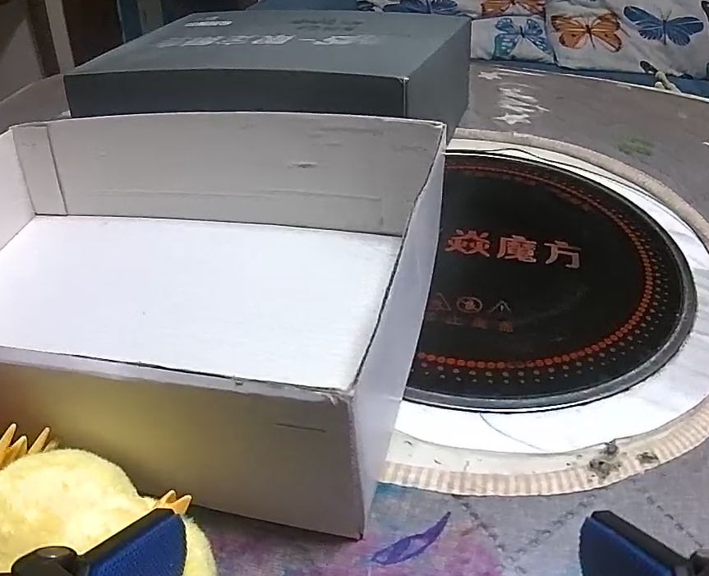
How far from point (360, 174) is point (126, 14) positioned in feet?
10.406

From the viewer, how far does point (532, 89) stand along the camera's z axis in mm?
522

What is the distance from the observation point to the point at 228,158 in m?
0.319

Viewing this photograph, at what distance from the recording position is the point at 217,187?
1.090ft

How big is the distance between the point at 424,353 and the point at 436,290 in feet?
0.148

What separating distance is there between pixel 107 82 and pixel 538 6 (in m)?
1.594

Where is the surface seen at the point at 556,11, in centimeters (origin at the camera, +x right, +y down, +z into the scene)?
(58.5, -84.5, 163.4)

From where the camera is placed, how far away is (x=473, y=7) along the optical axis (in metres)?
1.672

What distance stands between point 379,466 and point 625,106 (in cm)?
44.4

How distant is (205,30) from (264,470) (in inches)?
17.13

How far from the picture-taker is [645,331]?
0.265m

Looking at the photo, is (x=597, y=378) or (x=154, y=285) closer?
(x=597, y=378)

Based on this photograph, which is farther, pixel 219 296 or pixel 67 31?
pixel 67 31

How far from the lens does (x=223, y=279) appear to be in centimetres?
29.9

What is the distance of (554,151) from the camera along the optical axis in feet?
1.378

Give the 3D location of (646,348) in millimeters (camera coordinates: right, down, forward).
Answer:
(132, 25, 256)

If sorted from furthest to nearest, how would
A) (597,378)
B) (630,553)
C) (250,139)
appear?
1. (250,139)
2. (597,378)
3. (630,553)

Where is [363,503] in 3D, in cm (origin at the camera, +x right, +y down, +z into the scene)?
(0.2, 6.3, 17.3)

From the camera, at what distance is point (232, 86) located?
377mm

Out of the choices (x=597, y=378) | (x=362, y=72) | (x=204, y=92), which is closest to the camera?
(x=597, y=378)

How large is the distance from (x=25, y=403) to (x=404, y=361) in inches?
5.27

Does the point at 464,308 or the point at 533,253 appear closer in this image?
the point at 464,308

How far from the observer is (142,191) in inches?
13.54
